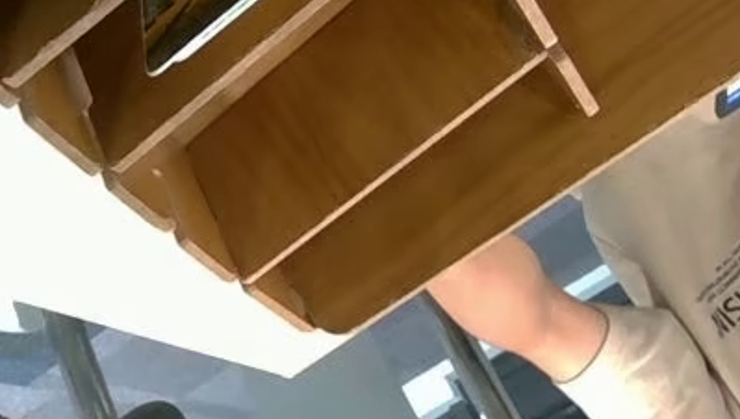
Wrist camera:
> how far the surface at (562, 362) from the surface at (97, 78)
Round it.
20 inches
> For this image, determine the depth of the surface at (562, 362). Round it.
25 inches
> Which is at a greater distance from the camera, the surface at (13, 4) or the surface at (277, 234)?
the surface at (277, 234)
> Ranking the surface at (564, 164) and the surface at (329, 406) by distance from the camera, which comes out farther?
the surface at (329, 406)
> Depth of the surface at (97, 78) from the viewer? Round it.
8 inches
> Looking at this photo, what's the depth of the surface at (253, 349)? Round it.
22 inches
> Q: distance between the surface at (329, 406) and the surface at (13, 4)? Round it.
39 inches
